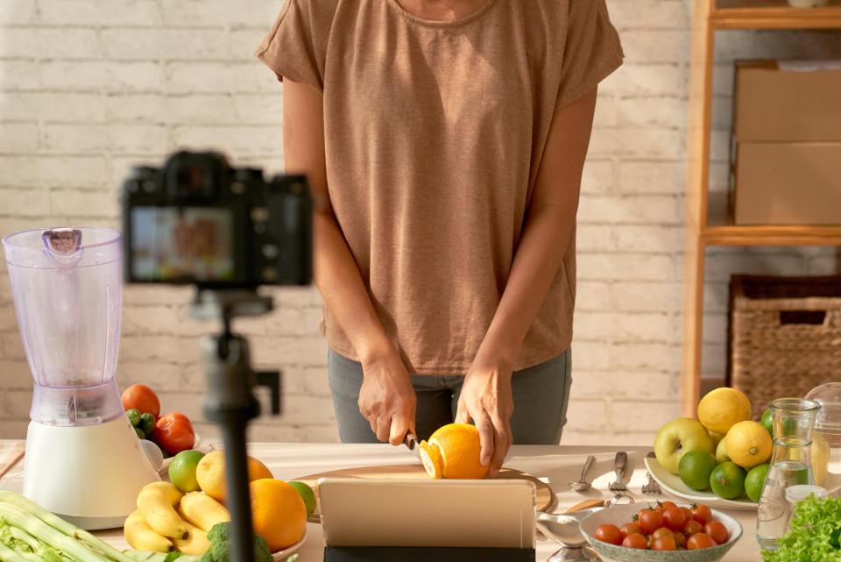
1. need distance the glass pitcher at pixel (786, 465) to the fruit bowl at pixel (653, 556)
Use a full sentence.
The segment joining the glass pitcher at pixel (786, 465) and the fruit bowl at pixel (653, 556) has a length of 0.23 m.
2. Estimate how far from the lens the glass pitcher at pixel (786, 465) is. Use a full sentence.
Relative to the camera, the glass pitcher at pixel (786, 465) sits at a depth of 1.83 m.
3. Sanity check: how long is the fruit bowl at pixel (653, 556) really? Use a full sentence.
From one end to the other, the fruit bowl at pixel (653, 556) is roughly 0.18 m.
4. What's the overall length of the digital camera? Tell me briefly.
Lengthwise, the digital camera comes in at around 0.14 m.
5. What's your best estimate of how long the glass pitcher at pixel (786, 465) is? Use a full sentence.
Based on the photo, the length of the glass pitcher at pixel (786, 465) is estimated at 0.19 m.
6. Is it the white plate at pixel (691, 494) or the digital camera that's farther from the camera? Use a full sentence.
Between the digital camera and the white plate at pixel (691, 494), the one that lies farther from the camera is the white plate.
